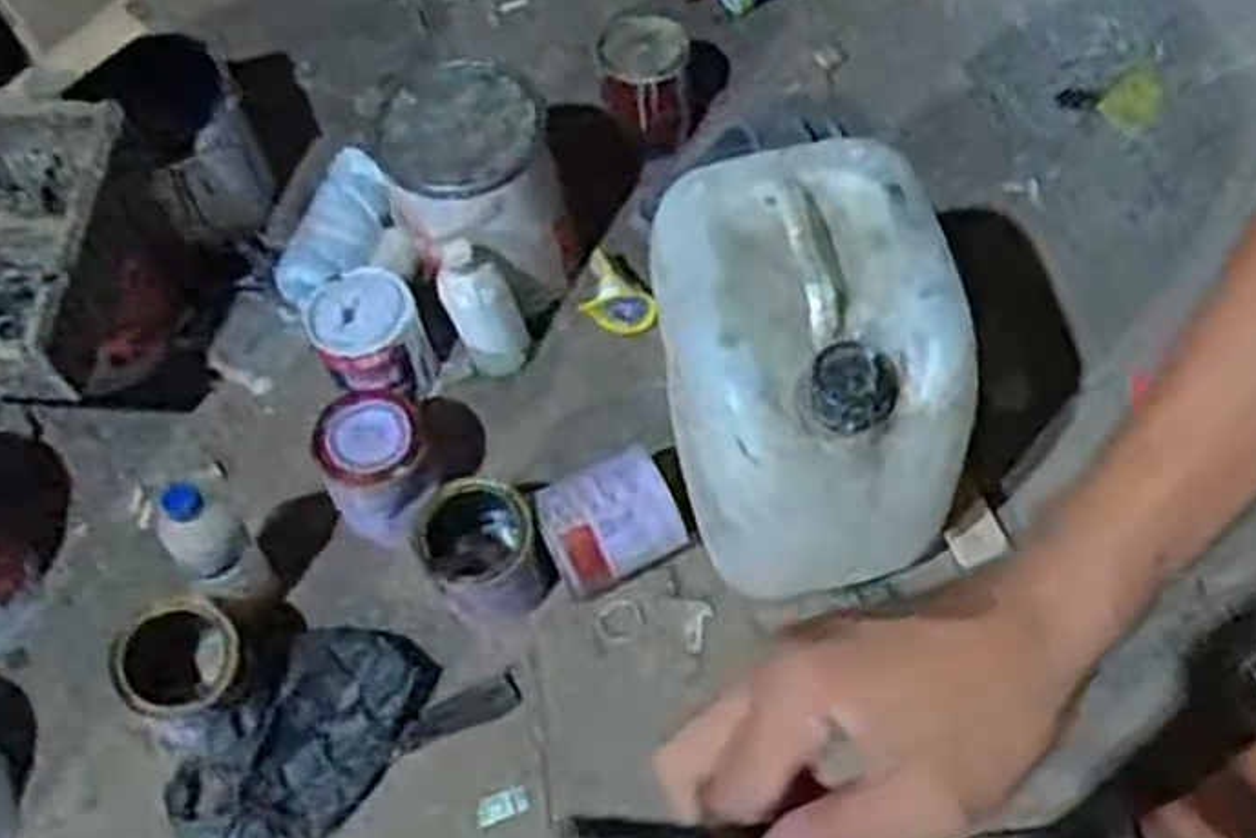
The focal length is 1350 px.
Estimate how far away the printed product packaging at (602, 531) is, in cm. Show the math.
Edge pixels: (548, 548), (670, 488)
Actual span ~ 13.4 cm
Apparent span = sqrt((670 - 548)**2 + (548 - 488)**2) = 136 px
Distance = focal length * actual span / apparent span = 1350 * 13.4 / 136 = 133.0 cm
